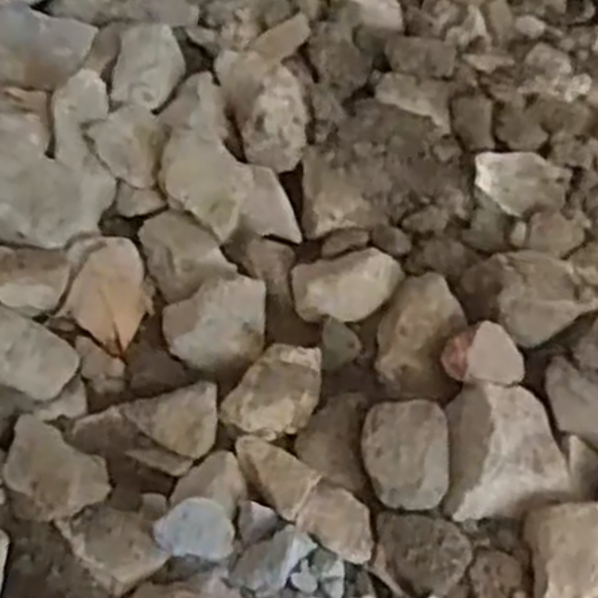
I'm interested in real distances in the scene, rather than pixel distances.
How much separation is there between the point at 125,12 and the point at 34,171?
9.23 inches

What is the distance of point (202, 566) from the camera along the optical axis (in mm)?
656

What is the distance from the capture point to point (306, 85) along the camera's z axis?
0.858m

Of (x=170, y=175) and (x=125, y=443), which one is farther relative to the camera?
(x=170, y=175)

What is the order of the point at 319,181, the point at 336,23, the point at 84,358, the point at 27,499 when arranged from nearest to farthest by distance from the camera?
the point at 27,499 < the point at 84,358 < the point at 319,181 < the point at 336,23

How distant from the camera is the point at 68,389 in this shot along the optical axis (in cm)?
70.5

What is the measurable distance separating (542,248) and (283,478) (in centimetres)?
29.9

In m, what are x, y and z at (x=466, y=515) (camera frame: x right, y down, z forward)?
(0.121, 0.157, 0.665)

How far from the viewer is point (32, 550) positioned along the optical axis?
2.079ft

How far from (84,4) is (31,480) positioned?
50.8cm

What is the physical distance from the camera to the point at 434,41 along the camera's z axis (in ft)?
2.984

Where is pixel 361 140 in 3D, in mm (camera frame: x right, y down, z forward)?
(55, -140, 833)

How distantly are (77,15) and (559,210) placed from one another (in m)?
0.505

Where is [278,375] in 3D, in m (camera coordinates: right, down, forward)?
(-0.016, 0.057, 0.692)

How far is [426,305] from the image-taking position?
729 mm

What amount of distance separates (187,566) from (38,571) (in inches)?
4.15

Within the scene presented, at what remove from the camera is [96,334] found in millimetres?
735

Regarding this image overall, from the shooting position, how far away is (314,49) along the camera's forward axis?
2.921ft

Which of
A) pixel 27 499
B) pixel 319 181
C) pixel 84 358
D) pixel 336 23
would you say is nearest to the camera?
pixel 27 499

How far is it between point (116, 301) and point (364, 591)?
0.980 ft

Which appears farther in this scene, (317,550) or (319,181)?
(319,181)

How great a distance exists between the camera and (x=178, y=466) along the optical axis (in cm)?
67.7
